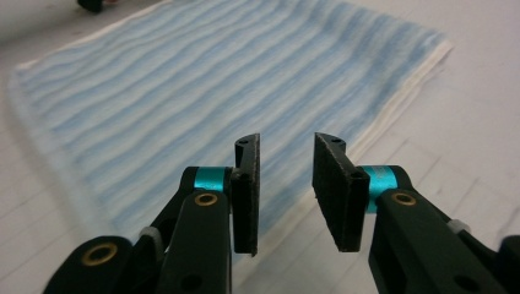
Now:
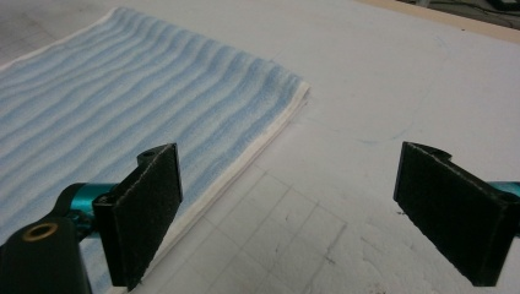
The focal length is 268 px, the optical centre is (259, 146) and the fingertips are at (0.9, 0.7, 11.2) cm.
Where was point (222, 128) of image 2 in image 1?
[351, 92]
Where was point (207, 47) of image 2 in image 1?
[322, 3]
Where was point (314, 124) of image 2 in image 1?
[457, 93]
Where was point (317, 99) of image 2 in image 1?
[455, 66]
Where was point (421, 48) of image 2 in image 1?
out of view
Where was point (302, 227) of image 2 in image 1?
[461, 203]
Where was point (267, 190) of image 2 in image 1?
[412, 159]
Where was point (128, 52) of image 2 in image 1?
[235, 10]
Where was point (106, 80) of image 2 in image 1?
[218, 36]
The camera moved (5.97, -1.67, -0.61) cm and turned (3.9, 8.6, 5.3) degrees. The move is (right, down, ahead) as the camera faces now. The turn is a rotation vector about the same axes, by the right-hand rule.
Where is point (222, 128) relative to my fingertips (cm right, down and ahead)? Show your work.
In image 1: (351, 92)
Lens distortion: small
Corrected for the turn = (351, 92) rotated by (-3.9, -8.6, -5.3) degrees = (303, 106)
Shift in x = 303 - 222 = 81 px
Pixels from centre = 303 - 259 = 44 px
Depth = (focal length * move right - pixels from centre * move ahead) / shift = (268 * 5.97 - 44 * (-0.61)) / 81 = (1599.96 - (-26.84)) / 81 = 1626.8 / 81 = 20.1 cm
Right of the camera = (x - centre x) * depth / focal length = (222 - 259) * 20.1 / 268 = -2.8 cm
Down from the camera = (y - centre y) * depth / focal length = (128 - 146) * 20.1 / 268 = -1.4 cm
Offset = (right, down, depth) - fingertips = (-2.8, -1.4, 20.1) - (0.9, 0.7, 11.2) = (-3.7, -2.1, 8.9) cm
Between the fingers? no
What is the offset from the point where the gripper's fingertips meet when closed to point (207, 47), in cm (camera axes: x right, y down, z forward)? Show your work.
In image 1: (322, 3)
Lens distortion: small
Corrected for the turn = (322, 3) rotated by (-3.9, -8.6, -5.3) degrees = (268, 25)
Shift in x = 268 - 207 = 61 px
Pixels from centre = 268 - 259 = 9 px
Depth = (focal length * move right - pixels from centre * move ahead) / shift = (268 * 5.97 - 9 * (-0.61)) / 61 = (1599.96 - (-5.49)) / 61 = 1605.45 / 61 = 26.3 cm
Right of the camera = (x - centre x) * depth / focal length = (207 - 259) * 26.3 / 268 = -5.1 cm
Down from the camera = (y - centre y) * depth / focal length = (47 - 146) * 26.3 / 268 = -9.7 cm
Offset = (right, down, depth) - fingertips = (-5.1, -9.7, 26.3) - (0.9, 0.7, 11.2) = (-6.0, -10.4, 15.1) cm
Between the fingers? no
